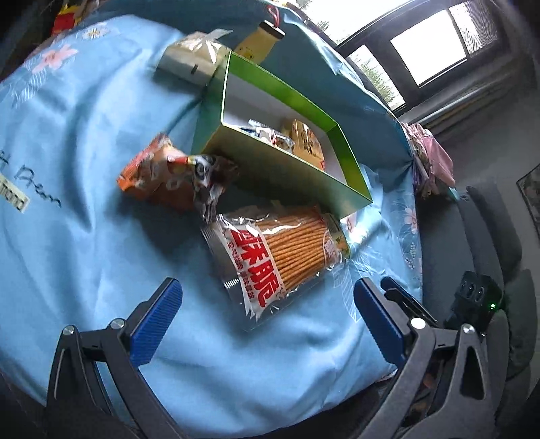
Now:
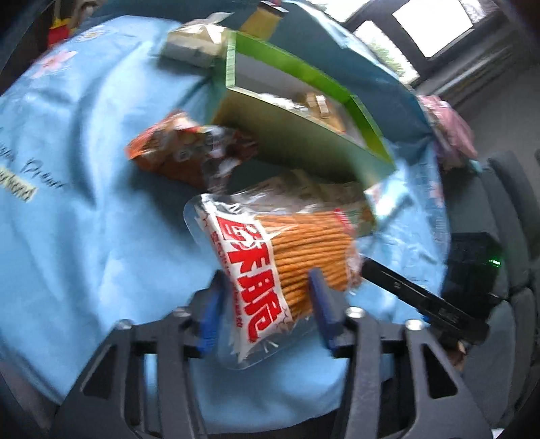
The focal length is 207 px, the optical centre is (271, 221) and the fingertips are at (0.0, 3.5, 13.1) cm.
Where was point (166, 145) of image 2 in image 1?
[157, 175]
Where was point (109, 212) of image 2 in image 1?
[101, 233]
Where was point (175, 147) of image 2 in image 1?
[166, 176]
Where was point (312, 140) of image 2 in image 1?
[292, 172]
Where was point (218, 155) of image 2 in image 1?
[207, 183]
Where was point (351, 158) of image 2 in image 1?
[329, 190]
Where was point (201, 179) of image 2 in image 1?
[193, 206]
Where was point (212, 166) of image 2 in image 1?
[201, 194]
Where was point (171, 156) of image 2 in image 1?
[162, 185]
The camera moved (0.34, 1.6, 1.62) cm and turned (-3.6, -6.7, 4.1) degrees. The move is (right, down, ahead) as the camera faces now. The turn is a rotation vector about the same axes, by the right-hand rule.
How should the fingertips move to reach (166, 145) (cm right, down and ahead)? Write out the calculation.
Same point in image 1: (157, 175)
Lens distortion: too large to triangulate
Estimated depth ≈ 12.8 cm
Right of the camera ≈ -7.5 cm
Down from the camera ≈ -5.4 cm
From the fingertips = (right, down, depth) − fingertips = (-7.5, -5.4, 12.8) − (0.0, 3.5, 13.1) = (-7.5, -8.9, -0.3) cm
Would the fingertips close on that exact spot? no
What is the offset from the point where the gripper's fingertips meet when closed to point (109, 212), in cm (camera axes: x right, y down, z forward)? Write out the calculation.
Same point in image 1: (101, 233)
Lens distortion: too large to triangulate
Estimated depth ≈ 11.2 cm
Right of the camera ≈ -11.3 cm
Down from the camera ≈ -0.6 cm
From the fingertips = (right, down, depth) − fingertips = (-11.3, -0.6, 11.2) − (0.0, 3.5, 13.1) = (-11.3, -4.1, -1.9) cm
Would the fingertips close on that exact spot? no
